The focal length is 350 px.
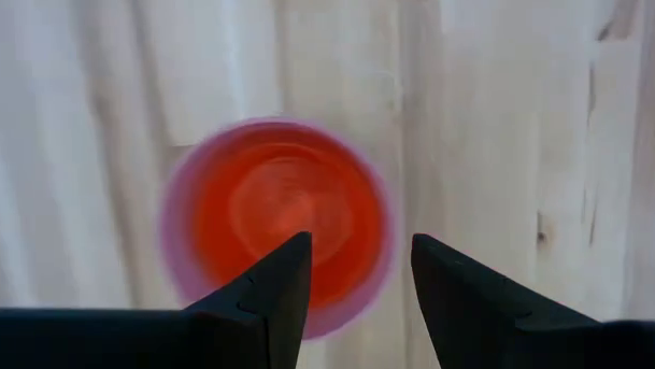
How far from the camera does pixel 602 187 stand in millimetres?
320

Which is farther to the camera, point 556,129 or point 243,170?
point 556,129

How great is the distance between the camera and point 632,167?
0.318m

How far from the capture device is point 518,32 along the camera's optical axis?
0.295 m

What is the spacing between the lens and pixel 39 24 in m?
0.281

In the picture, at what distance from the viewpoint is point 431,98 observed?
0.988ft

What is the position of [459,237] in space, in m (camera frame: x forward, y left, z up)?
(0.323, -0.123, -0.049)

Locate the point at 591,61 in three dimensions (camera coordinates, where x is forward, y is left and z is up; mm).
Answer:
(301, -230, 107)

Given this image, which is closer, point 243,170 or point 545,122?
point 243,170

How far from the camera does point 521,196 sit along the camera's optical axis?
1.045 ft

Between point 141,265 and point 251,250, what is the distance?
0.395 ft

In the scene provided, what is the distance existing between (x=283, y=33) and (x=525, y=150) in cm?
23.5

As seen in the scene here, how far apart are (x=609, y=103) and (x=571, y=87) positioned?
3.9cm

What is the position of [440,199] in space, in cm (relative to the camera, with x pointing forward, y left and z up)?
(31.6, -10.3, -1.4)

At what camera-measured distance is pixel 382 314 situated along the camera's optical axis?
1.092ft

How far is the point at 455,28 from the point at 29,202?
398mm

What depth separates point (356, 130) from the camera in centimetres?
30.4

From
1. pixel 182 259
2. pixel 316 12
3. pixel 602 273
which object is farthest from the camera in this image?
pixel 602 273

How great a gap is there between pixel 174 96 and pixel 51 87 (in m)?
0.102

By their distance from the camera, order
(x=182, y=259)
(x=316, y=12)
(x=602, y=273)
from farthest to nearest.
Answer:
(x=602, y=273) > (x=316, y=12) > (x=182, y=259)

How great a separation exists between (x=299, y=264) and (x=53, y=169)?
0.320 metres

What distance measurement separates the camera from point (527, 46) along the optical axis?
0.297m
